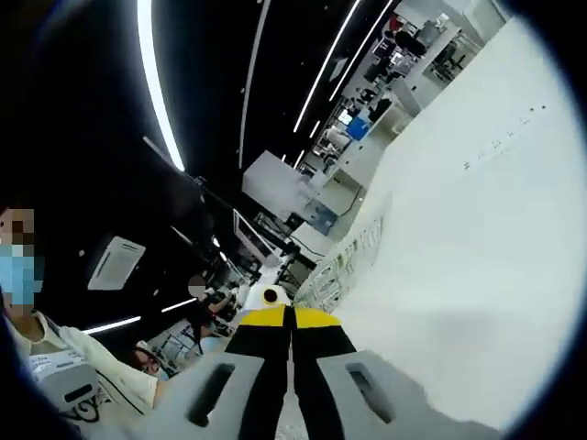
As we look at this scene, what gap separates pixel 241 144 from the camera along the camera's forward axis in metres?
3.79

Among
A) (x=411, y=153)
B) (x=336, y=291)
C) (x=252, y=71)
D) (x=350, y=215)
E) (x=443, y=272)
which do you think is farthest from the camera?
(x=350, y=215)

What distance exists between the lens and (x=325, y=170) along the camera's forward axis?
12.886ft

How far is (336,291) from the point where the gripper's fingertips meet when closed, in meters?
0.39

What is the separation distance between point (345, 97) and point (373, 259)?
541.1 centimetres

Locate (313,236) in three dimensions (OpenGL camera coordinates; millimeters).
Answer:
(280, -206, -2401)

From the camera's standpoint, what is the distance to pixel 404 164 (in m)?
0.57

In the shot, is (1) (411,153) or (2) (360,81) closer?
(1) (411,153)

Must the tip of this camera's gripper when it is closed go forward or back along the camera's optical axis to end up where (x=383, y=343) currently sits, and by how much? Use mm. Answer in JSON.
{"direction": "forward", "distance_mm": 90}

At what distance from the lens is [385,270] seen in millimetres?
344

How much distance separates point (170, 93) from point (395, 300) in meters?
2.57

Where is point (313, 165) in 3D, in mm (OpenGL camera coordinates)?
(638, 1561, -5341)

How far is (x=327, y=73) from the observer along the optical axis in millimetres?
3968

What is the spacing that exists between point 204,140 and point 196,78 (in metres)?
1.19

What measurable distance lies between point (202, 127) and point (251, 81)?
44.52 inches

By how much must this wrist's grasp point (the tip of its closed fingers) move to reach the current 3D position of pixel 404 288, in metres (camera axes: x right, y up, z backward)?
(0.173, -0.054, -0.133)

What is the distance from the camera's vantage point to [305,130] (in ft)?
16.85

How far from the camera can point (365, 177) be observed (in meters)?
2.74

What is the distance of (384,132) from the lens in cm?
227.2

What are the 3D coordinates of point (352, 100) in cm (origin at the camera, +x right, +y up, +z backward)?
(166.5, 323.1, -431.2)

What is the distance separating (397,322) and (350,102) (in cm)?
553.9

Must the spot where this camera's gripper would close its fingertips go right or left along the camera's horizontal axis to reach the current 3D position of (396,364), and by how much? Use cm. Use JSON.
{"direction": "right", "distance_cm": 12.3}

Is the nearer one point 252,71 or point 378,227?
point 378,227

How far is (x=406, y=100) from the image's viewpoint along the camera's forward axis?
53.49 inches

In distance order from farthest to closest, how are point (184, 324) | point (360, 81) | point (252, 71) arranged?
point (184, 324) → point (360, 81) → point (252, 71)

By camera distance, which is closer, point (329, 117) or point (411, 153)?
point (411, 153)

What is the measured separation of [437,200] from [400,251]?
130mm
